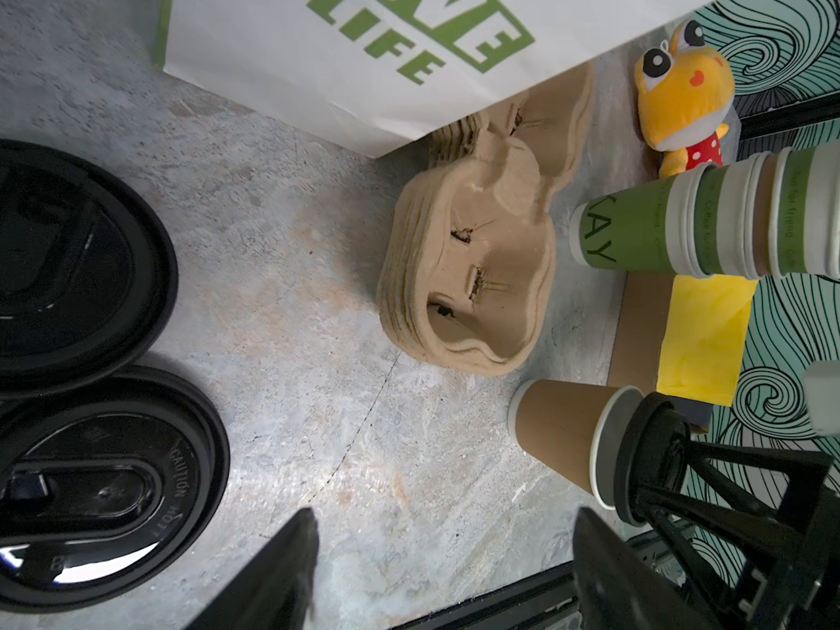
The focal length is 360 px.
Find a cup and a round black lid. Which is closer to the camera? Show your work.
Cup: at (565, 419), depth ≈ 27.8 cm
Round black lid: at (84, 479), depth ≈ 13.7 cm
Comparison: 13.7 < 27.8
Closer to the camera: round black lid
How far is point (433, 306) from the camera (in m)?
0.227
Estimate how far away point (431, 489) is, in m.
0.278
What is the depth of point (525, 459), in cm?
35.0
